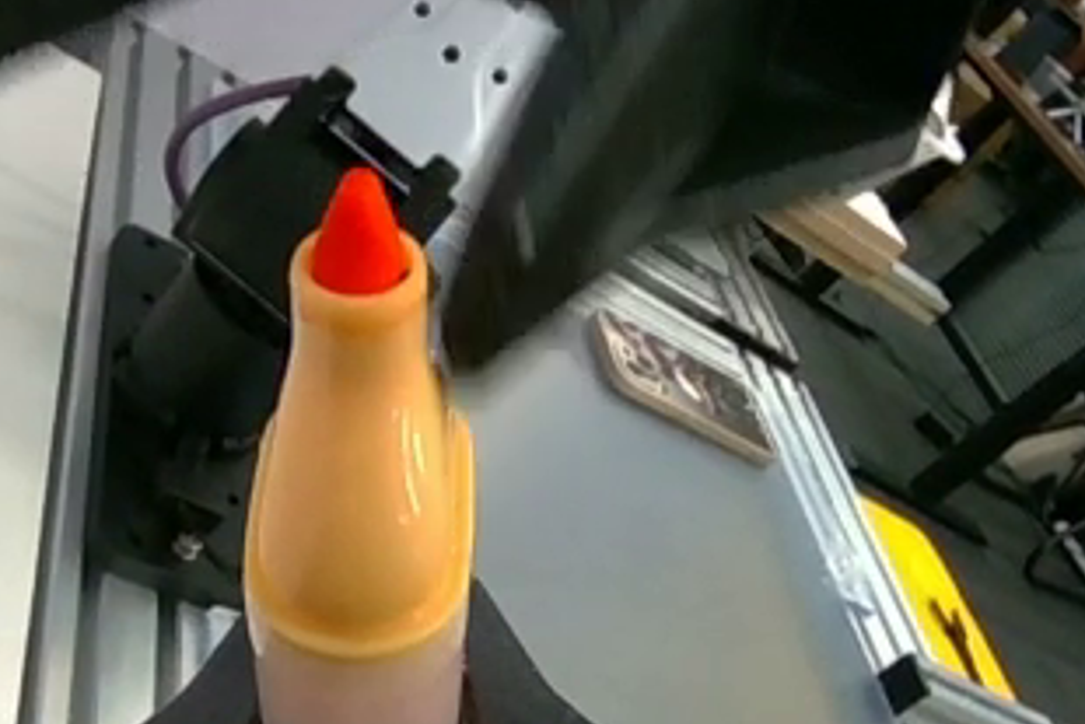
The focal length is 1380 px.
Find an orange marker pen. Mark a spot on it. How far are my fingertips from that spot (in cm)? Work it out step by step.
Where the fingertips would meet: at (361, 612), depth ≈ 14.9 cm
Orange marker pen: at (362, 519), depth ≈ 8.3 cm
Forward = object depth - fingertip depth = 8.3 - 14.9 = -6.6 cm
Right of the fingertips ≈ 0.1 cm
Down from the fingertips ≈ -1.4 cm
Total distance = sqrt(forward^2 + right^2 + down^2) = sqrt((-6.6)^2 + 0.1^2 + (-1.4)^2) = 6.7 cm
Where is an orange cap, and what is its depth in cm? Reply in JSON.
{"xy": [362, 243], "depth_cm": 7.7}
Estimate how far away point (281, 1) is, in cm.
77.6
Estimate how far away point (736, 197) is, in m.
0.115
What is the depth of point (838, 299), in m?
4.252
